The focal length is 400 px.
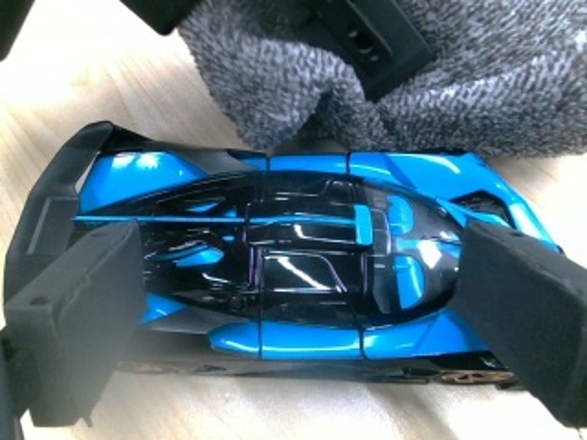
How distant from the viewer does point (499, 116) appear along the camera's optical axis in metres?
0.126

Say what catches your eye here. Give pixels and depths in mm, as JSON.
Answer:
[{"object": "car", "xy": [281, 266], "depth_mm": 97}]

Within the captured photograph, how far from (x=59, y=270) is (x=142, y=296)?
0.024 metres

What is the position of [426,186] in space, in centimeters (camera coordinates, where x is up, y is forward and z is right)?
(1.0, 12.1, 3.9)

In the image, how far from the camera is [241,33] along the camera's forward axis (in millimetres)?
107

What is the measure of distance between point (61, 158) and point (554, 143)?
0.150 meters

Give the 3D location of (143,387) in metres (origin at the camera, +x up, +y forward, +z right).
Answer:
(-0.048, 0.111, -0.043)

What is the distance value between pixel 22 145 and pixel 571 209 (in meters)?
0.211

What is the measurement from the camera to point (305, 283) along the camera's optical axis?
0.096 metres

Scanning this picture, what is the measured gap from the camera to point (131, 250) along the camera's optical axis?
0.076 m

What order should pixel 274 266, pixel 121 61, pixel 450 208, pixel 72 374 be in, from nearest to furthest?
pixel 72 374 → pixel 274 266 → pixel 450 208 → pixel 121 61

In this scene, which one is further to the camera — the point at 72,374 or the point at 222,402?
the point at 222,402

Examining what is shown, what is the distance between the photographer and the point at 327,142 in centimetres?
15.5

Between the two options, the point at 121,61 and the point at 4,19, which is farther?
the point at 121,61

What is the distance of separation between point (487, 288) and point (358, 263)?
28 millimetres

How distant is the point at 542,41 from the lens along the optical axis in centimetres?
11.8

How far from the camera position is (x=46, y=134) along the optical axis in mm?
158

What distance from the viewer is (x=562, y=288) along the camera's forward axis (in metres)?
0.065
